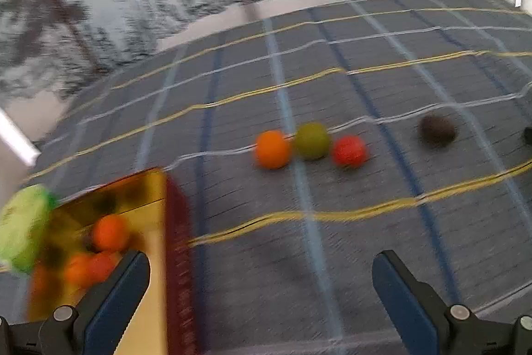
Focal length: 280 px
**Question:** Suppose a caption reads 'the green tissue pack appears on the right side of the green fruit at 312,140'. Is the caption correct?
**Answer:** no

**Question:** Would turning the camera left reduce the error in centring the dark brown fruit at 438,131?
**Answer:** no

**Question:** If the wrist camera rolled 180 degrees about its lens axis, on which side of the dark brown fruit at 438,131 would the green tissue pack appear, left or right?
**Answer:** right

**Question:** Pushed sideways the long way to the frame's border, which border does the gold tin tray at 152,321 hit, right or left?
**Answer:** right

